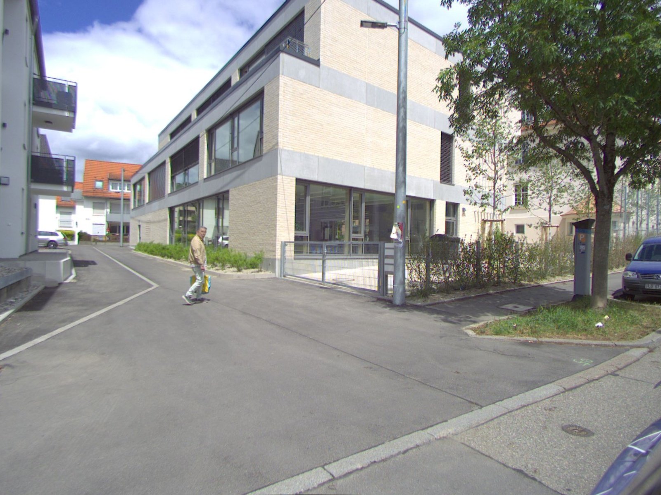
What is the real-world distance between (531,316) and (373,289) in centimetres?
401

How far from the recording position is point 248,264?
15524 millimetres

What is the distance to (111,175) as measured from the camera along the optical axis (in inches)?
2108

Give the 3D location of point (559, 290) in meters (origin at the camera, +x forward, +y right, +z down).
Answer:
(11.86, 6.44, 1.16)

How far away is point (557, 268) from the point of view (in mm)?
15132

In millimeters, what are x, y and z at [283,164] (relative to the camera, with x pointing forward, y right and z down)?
(14891, -1747, -2920)

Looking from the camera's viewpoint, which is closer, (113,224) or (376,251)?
(376,251)

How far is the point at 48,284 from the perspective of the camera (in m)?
11.0

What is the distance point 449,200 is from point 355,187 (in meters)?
7.34

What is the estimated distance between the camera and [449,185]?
878 inches

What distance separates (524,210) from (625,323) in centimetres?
3706

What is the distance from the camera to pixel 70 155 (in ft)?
52.5

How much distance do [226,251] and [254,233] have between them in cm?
136

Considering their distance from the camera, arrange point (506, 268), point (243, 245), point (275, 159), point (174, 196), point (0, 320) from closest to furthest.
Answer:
1. point (0, 320)
2. point (506, 268)
3. point (275, 159)
4. point (243, 245)
5. point (174, 196)

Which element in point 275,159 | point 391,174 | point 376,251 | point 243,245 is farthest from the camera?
point 391,174

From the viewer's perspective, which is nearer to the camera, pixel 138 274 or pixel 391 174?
pixel 138 274

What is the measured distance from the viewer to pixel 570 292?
37.8 feet

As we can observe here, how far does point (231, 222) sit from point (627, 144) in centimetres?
1454

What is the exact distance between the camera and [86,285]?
1136cm

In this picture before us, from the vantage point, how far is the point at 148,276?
1456 centimetres

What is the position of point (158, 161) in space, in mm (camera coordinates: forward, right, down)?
(31853, -13649, -6611)

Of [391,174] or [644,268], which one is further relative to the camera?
[391,174]

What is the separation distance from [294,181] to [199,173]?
31.8ft
